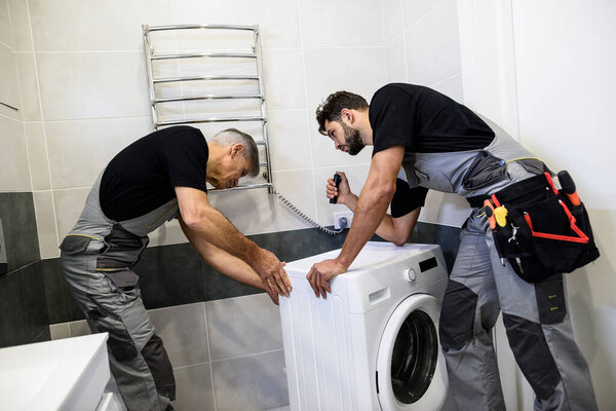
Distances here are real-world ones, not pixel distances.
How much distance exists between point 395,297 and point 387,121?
0.65 meters

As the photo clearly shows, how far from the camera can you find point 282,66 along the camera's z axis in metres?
2.27

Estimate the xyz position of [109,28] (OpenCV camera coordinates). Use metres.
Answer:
(-1.01, -0.90, 2.05)

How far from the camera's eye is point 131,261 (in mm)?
1727

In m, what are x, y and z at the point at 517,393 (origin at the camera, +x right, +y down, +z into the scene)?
(0.89, 0.79, 1.71)

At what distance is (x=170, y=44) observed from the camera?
6.97 ft

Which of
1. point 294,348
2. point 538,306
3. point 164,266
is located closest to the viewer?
point 538,306

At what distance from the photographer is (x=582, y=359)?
126 centimetres

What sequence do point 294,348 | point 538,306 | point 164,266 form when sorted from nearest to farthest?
point 538,306 → point 294,348 → point 164,266

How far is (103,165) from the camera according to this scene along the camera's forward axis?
81.5 inches

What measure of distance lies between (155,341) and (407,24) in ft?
6.47

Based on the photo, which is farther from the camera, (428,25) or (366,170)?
(366,170)

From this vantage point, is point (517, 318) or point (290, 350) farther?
point (290, 350)

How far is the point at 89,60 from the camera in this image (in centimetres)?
204

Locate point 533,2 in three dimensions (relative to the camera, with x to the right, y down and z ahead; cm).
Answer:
(86, -77, 154)

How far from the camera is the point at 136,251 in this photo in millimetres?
1736

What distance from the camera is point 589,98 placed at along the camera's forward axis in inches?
56.3

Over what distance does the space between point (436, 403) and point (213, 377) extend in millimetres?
1224

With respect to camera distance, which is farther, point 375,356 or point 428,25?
point 428,25

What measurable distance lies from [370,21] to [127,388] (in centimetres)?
225

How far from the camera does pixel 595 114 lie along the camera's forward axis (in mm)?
1422

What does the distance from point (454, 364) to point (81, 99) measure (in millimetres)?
2103

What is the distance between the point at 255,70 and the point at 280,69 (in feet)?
0.48
